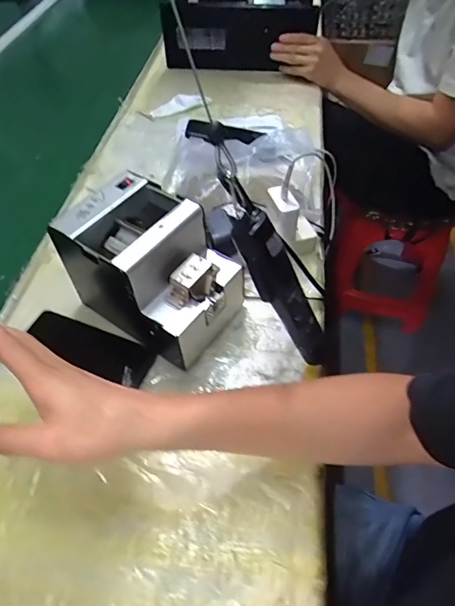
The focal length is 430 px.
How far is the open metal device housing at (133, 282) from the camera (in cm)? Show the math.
Opposite edges: (64, 211), (214, 340)
Actual span ≈ 23.9 cm
Apparent span = √((214 − 64)² + (340 − 211)²) = 198 px
Distance from the camera = focal length × actual span / apparent span = 430 × 23.9 / 198 = 51.9 cm
